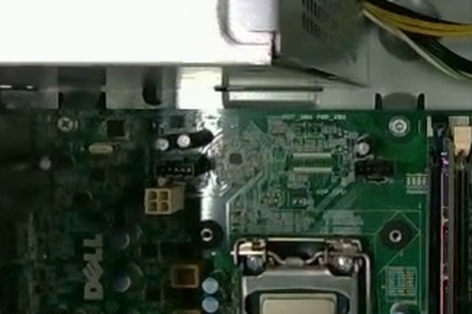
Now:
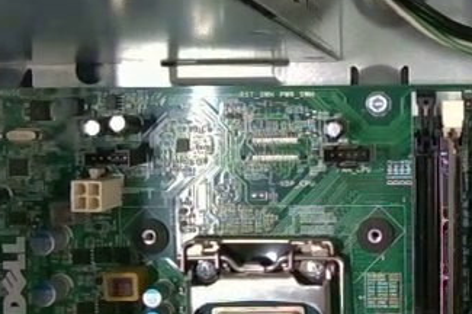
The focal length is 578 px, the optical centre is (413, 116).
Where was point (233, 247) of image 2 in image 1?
[277, 244]
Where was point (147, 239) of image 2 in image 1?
[205, 236]
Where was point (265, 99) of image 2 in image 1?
[304, 121]
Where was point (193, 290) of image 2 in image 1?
[244, 279]
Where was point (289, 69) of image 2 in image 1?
[323, 94]
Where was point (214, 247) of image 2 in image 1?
[261, 244]
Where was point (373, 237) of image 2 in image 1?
[394, 237]
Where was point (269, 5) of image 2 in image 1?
[332, 69]
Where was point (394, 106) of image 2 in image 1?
[412, 129]
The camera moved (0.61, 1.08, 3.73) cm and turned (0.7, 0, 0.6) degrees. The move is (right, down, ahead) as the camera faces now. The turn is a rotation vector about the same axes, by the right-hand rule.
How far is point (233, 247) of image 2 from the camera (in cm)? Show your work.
In image 1: (277, 244)
Lens distortion: small
With the camera's turn undone = (277, 244) rotated by (-0.7, 0, -0.6) degrees = (278, 253)
Disparity in x = 278 − 233 = 45 px
Pixels from centre = 278 − 413 = -135 px
Depth = (focal length × move right − pixels from centre × move ahead) ÷ disparity = (578 × 0.61 − (-135) × 3.73) ÷ 45 = (352.58 − (-503.55)) ÷ 45 = 856.13 ÷ 45 = 19.0 cm
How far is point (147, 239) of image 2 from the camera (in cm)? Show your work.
In image 1: (205, 236)
Lens distortion: small
With the camera's turn undone = (205, 236) rotated by (-0.7, 0, -0.6) degrees = (206, 246)
Disparity in x = 206 − 147 = 59 px
Pixels from centre = 206 − 413 = -207 px
Depth = (focal length × move right − pixels from centre × move ahead) ÷ disparity = (578 × 0.61 − (-207) × 3.73) ÷ 59 = (352.58 − (-772.11)) ÷ 59 = 1124.69 ÷ 59 = 19.1 cm
